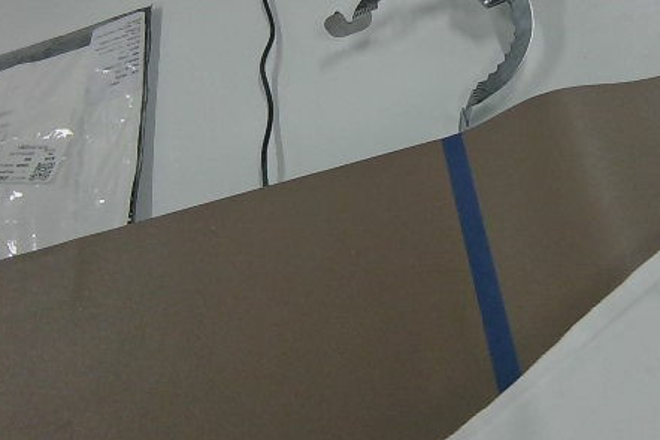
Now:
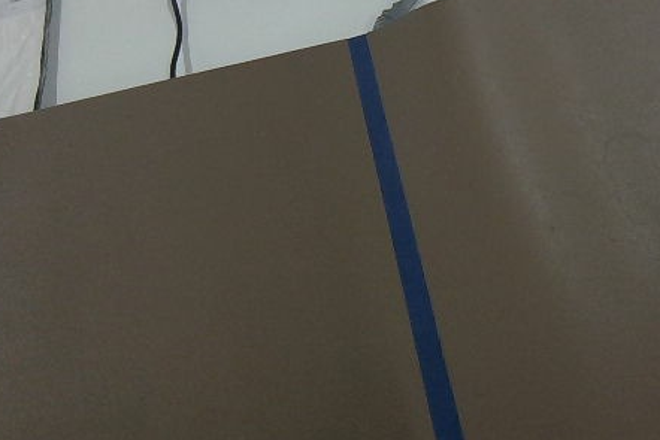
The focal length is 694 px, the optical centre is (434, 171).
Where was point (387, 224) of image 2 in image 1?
[492, 365]
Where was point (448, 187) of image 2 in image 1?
[561, 320]
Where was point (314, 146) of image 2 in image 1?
[408, 268]
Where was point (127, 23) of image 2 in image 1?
[220, 103]
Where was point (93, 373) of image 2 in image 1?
out of view
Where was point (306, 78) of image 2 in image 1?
[398, 185]
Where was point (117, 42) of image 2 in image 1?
[210, 124]
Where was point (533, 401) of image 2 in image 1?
out of view
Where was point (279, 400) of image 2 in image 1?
out of view
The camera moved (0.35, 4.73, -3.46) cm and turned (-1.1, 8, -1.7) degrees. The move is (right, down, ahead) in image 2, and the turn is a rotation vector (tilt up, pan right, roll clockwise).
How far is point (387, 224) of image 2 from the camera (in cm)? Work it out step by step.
Same point in image 1: (492, 365)
Lens distortion: small
With the camera's turn undone = (492, 365) rotated by (1.1, -8, 1.7) degrees = (389, 351)
Disparity in y = 351 - 224 = 127 px
Pixels from centre = 351 - 171 = 180 px
Depth = (focal length × move down - pixels from centre × move ahead) / disparity = (694 × 4.73 - 180 × (-3.46)) / 127 = (3282.62 - (-622.8)) / 127 = 3905.42 / 127 = 30.8 cm
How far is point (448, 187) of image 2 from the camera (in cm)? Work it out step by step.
Same point in image 1: (561, 320)
Lens distortion: small
With the camera's turn undone = (561, 320) rotated by (1.1, -8, 1.7) degrees = (458, 306)
Disparity in y = 306 - 187 = 119 px
Pixels from centre = 306 - 171 = 135 px
Depth = (focal length × move down - pixels from centre × move ahead) / disparity = (694 × 4.73 - 135 × (-3.46)) / 119 = (3282.62 - (-467.1)) / 119 = 3749.72 / 119 = 31.5 cm
